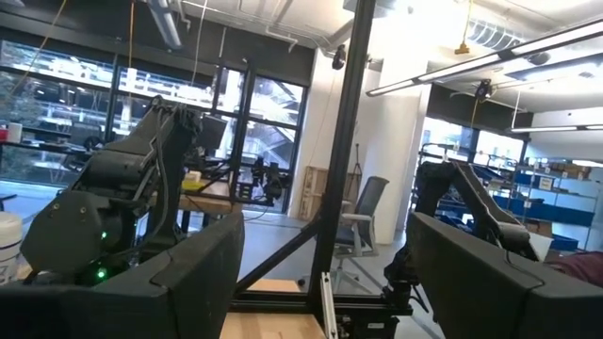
Check the photo: how much farther is the point at (412, 128) than the point at (53, 239)? Report lengths in m. Reply in plain English. Answer: Roughly 4.38 metres.
How far does the point at (412, 135) sit from the point at (412, 128)? Report lengths in m. Reply in plain English. Answer: ~0.10 metres
Is the point at (281, 77) more distant from the camera than 2.7 metres? Answer: yes
For this image, is the point at (262, 137) less than 2.1 metres away from the camera? Answer: no
Could you check if the point at (300, 102) is closer to the camera than 8.7 metres? Answer: yes
